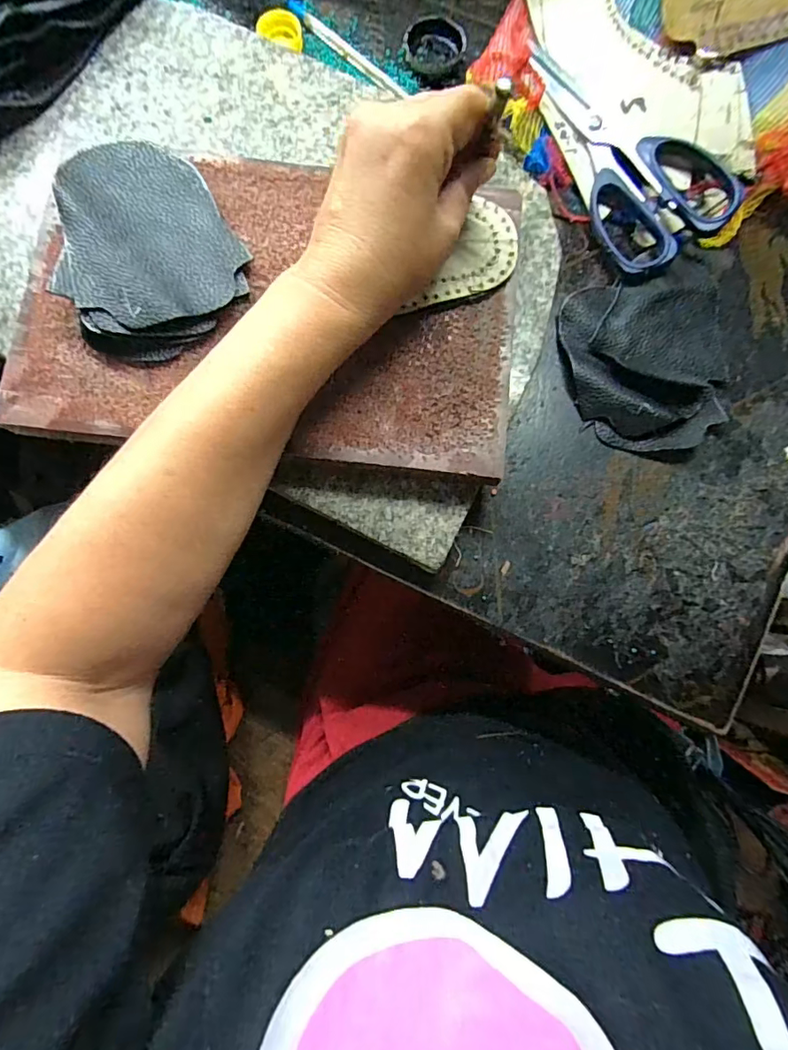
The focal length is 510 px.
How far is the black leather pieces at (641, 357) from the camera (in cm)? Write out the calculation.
Opposite edges: (678, 261), (678, 452)
Real span: about 12.2 cm
Span in the image = 452 - 261 = 191 px
Depth = focal length * real span / span in the image = 510 * 12.2 / 191 = 32.6 cm
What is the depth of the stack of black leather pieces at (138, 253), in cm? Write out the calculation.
Opposite edges: (149, 143), (149, 365)
Real span: about 12.2 cm
Span in the image = 365 - 143 = 222 px
Depth = focal length * real span / span in the image = 510 * 12.2 / 222 = 28.0 cm
